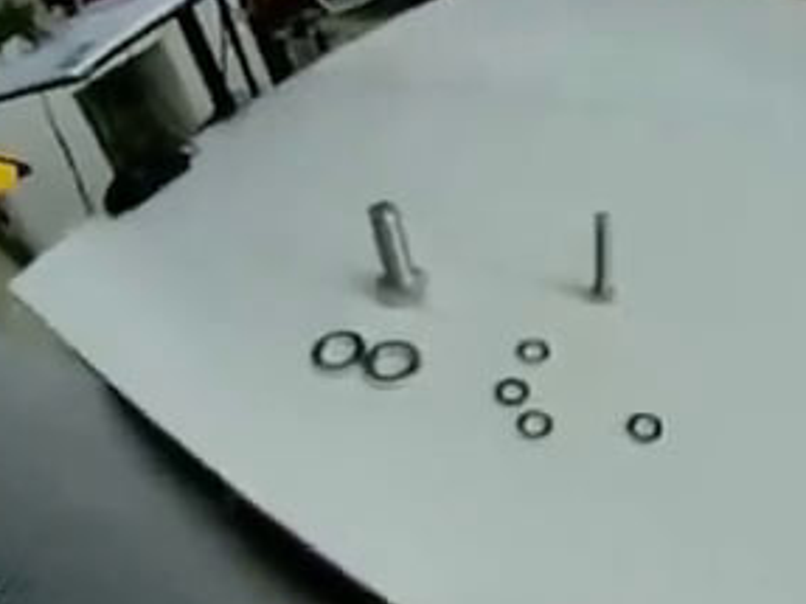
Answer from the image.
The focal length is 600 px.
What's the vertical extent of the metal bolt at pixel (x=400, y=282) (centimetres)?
6.4 cm
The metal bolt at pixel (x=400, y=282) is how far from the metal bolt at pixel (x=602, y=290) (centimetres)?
12.9 cm
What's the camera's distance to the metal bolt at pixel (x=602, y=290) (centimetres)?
33.7 cm
